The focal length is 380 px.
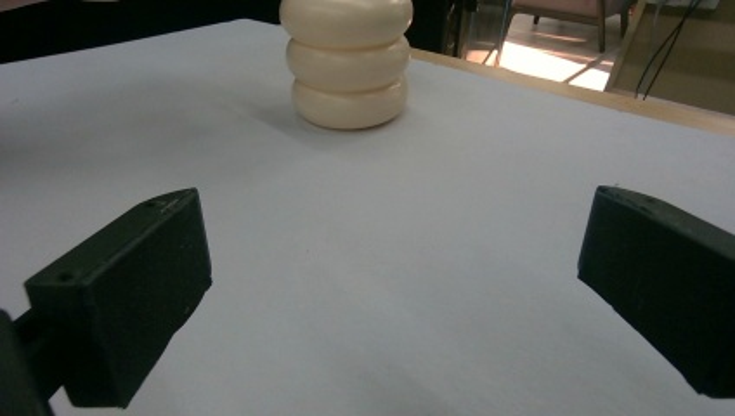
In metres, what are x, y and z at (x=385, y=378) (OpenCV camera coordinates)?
(0.007, 0.067, 0.148)

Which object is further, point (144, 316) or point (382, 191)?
point (382, 191)

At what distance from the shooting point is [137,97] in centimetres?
37.8

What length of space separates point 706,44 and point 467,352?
1446 millimetres

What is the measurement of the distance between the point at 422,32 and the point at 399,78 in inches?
51.71

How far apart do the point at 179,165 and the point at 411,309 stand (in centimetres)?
20.5

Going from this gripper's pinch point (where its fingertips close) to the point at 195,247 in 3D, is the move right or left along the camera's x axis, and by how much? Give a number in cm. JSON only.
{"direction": "left", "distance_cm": 4.7}

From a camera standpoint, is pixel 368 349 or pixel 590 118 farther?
pixel 590 118

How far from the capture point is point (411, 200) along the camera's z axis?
9.42 inches

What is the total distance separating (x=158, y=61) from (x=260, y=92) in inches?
7.34

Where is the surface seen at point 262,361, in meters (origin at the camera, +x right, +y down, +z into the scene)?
(-0.043, 0.063, 0.155)

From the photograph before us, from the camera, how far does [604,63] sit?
8.542 ft

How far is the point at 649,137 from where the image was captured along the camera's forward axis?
30.0 centimetres

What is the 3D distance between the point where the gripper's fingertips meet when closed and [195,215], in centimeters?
5.5

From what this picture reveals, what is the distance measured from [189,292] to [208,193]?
0.600 ft

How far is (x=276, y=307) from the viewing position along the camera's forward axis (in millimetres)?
176

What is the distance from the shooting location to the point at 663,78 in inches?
47.33

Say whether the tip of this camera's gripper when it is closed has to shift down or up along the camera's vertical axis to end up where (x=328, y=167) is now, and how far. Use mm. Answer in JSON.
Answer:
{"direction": "up", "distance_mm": 36}

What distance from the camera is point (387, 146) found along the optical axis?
295 millimetres

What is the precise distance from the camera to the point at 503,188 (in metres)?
0.248

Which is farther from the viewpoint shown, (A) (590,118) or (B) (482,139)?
(A) (590,118)

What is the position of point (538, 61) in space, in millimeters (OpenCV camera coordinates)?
(1216, -1038, 2660)

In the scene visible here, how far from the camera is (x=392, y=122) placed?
0.328 metres

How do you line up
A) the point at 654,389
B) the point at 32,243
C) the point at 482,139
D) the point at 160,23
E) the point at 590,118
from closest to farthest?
the point at 654,389 < the point at 32,243 < the point at 482,139 < the point at 590,118 < the point at 160,23

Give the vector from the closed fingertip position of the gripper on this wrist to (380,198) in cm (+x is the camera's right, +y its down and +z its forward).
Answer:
(0.0, -1.3, 13.0)

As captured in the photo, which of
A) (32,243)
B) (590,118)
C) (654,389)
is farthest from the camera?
(590,118)

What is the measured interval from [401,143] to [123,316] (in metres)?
0.257
